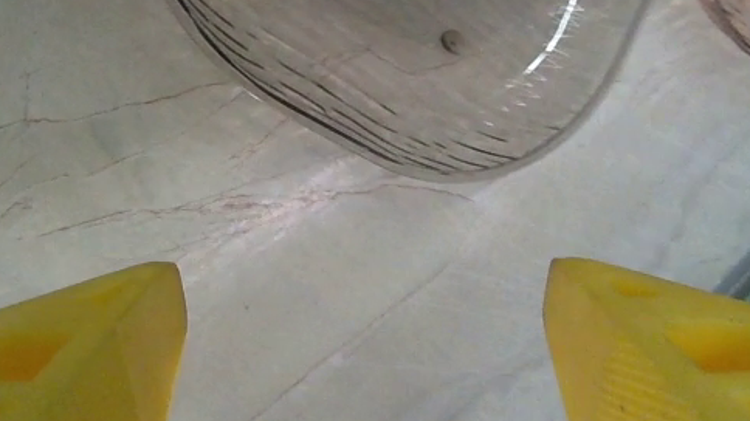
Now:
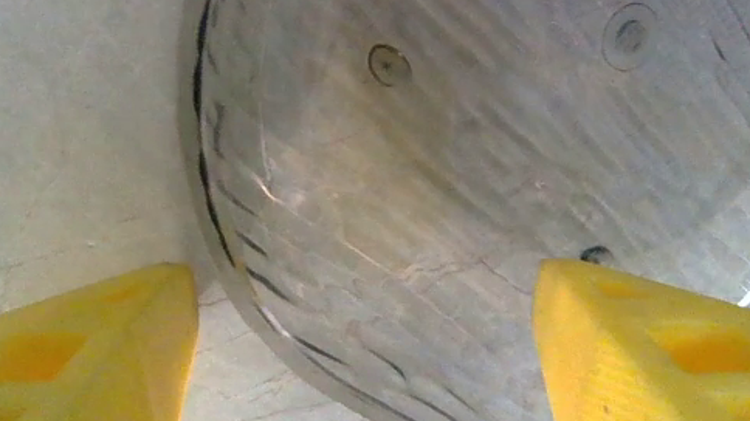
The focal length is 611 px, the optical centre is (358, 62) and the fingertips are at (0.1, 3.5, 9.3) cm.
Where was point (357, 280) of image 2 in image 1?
[284, 59]
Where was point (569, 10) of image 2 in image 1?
out of view
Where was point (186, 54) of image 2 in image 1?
out of view
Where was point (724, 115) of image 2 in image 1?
out of view
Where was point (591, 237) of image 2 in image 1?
[442, 24]
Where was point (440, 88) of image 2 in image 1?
out of view
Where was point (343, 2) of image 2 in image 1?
out of view
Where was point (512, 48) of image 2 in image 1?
out of view
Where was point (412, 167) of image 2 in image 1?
out of view
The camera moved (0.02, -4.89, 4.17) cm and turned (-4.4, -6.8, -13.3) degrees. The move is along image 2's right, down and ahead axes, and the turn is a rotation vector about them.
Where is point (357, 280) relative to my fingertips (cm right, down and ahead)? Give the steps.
In image 1: (284, 59)
Lens distortion: small
With the camera's turn undone = (284, 59) rotated by (4.4, 6.8, 13.3) degrees = (364, 4)
Parallax in y = 4 − 280 = -276 px
Pixels from centre = 4 − 62 = -58 px
Depth = (focal length × move down − pixels from centre × move ahead) ÷ parallax = (611 × (-4.89) − (-58) × 4.17) ÷ (-276) = (-2987.79 − (-241.86)) ÷ (-276) = -2745.93 ÷ (-276) = 9.9 cm
Right of the camera = (x − centre x) × depth ÷ focal length = (357 − 358) × 9.9 ÷ 611 = 0.0 cm
Down from the camera = (y − centre y) × depth ÷ focal length = (280 − 62) × 9.9 ÷ 611 = 3.5 cm
Offset = (right, down, depth) − fingertips = (0.0, 3.5, 9.9) − (0.1, 3.5, 9.3) = (-0.1, 0.0, 0.6) cm
Would closing now pinch that exact spot? maybe
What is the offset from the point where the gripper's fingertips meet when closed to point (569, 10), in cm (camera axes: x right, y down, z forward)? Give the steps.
In image 1: out of view, so can't triangulate
Depth ≈ 10.2 cm
Right of the camera = (x − centre x) × depth ÷ focal length = (569 − 358) × 10.2 ÷ 611 = 3.5 cm
Down from the camera = (y − centre y) × depth ÷ focal length = (10 − 62) × 10.2 ÷ 611 = -0.9 cm
Offset = (right, down, depth) − fingertips = (3.5, -0.9, 10.2) − (0.1, 3.5, 9.3) = (3.4, -4.4, 0.9) cm
Would closing now pinch that exact spot? no
